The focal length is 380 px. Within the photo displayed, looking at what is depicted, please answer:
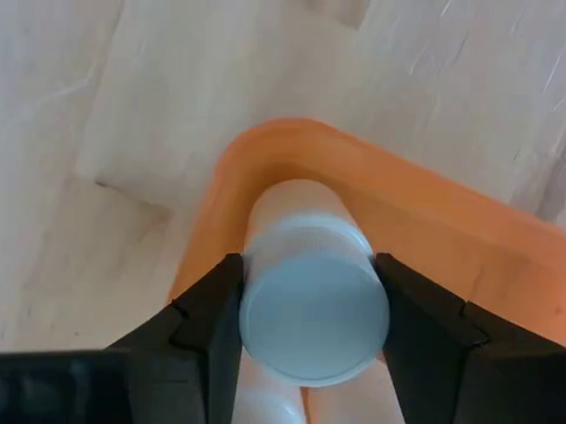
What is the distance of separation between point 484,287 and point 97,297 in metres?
0.165

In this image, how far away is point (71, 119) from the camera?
0.147 m

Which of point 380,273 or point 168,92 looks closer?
point 380,273

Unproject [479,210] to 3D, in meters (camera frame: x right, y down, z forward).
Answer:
(0.082, -0.001, 0.162)

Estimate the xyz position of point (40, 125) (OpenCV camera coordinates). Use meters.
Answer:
(-0.094, -0.034, 0.147)

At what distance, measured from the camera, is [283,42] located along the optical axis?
0.147 m

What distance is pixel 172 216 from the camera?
154mm

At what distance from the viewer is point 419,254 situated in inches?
6.44

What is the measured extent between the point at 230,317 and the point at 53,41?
0.130 metres

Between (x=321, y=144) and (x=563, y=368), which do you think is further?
(x=321, y=144)

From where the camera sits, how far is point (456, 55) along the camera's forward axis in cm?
15.2

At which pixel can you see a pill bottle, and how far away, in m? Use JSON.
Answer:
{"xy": [315, 309], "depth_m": 0.086}

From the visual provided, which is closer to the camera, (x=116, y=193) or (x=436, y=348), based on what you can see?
(x=436, y=348)

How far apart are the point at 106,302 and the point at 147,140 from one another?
6.9 centimetres

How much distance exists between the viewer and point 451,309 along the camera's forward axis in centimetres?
7.3

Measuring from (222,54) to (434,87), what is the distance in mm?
85

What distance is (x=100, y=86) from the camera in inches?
5.75

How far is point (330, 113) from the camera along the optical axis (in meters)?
0.152
